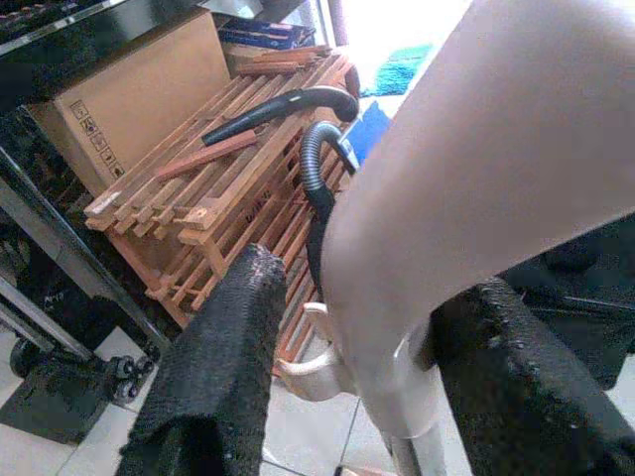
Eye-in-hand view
Need depth of the surface at (149, 143) from the camera. I need it in millimeters. Roughly is fine. Just the number. Answer: 765
Pick the nearer of the surface at (325, 85) and the surface at (101, 251). Answer: surface at (101, 251)
How far from the camera would you say the surface at (268, 130) is? I need it in millimeters. Roughly is fine. Just the number. Answer: 672
What's the depth to the surface at (95, 44)? I need it in millimeters. Roughly is fine. Just the number. Answer: 627
Looking from the camera, how much further away is the surface at (138, 148) than the surface at (229, 300)? I need it in millimeters. Roughly is fine. Just the number. Answer: 670
What's the spatial distance between the surface at (149, 143) and the surface at (268, 130)? I need it in millimeters. Roughly is fine. Just the number. Answer: 255
